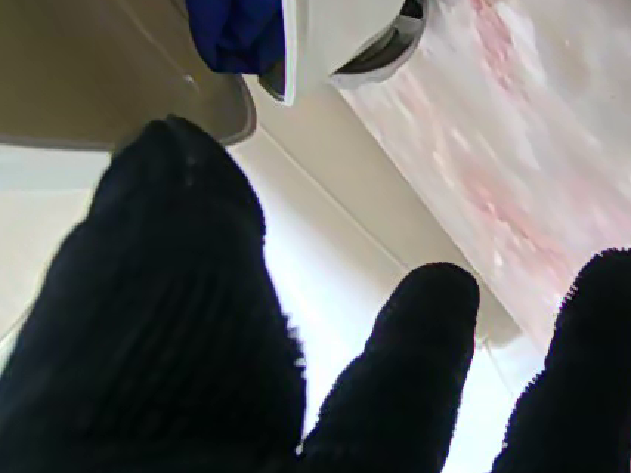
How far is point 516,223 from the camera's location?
1.101 feet

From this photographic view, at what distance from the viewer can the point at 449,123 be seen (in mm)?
332

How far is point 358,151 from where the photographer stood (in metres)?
0.527

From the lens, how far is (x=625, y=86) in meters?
0.201

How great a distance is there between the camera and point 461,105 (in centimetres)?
31.0

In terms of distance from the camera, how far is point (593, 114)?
225 millimetres

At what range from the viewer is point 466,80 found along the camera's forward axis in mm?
291

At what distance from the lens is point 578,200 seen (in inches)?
10.53
